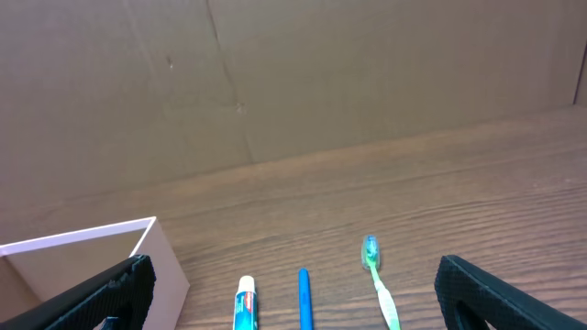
How far ahead along the tool axis is the toothpaste tube from the TCP in millimeters? -> Depth-wise, along the approach, the toothpaste tube lies in front of the fingers by 142 mm.
The green toothbrush: how far in front of the fingers, along the direction the hand points in millimeters? -> In the gripper's forward direction, the gap from the tips to the green toothbrush measures 185 mm.
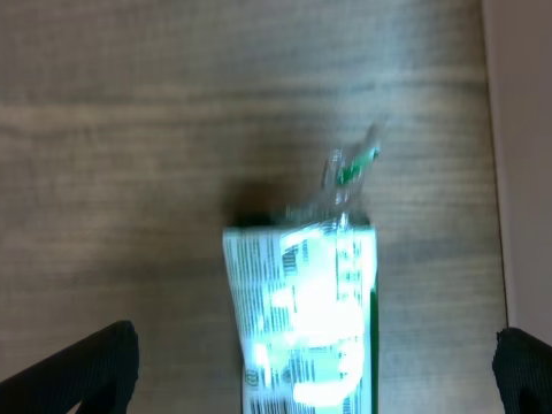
How far ahead along the tool axis is the packet from the TCP in millimeters? -> Depth-wise, along the approach, the packet lies in front of the fingers by 44 mm.
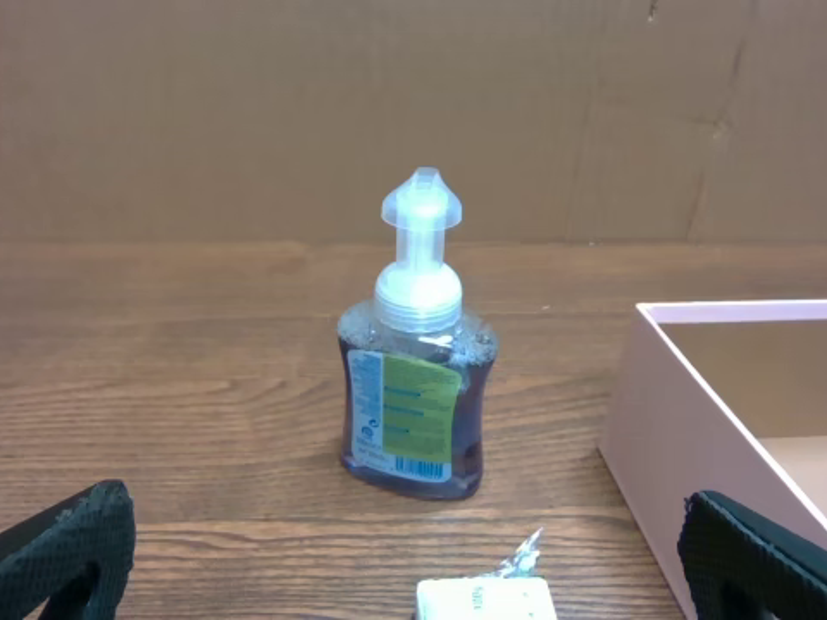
How far ahead along the tool axis is the bottle from the TCP in millimeters? -> Depth-wise, along the approach, the bottle lies in front of the fingers by 157 mm.
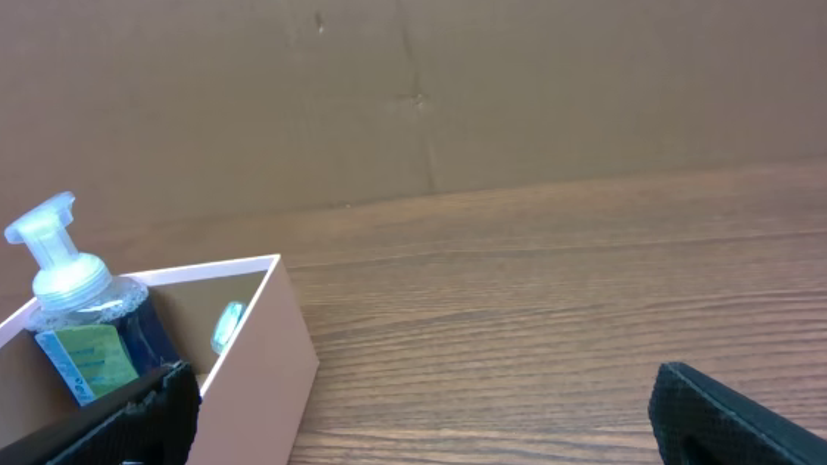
How far ahead along the tool axis is the bottle located at (x=96, y=328) from the TCP in millimeters? -> Depth-wise, along the approach, the bottle located at (x=96, y=328) lies in front of the fingers by 182 mm.
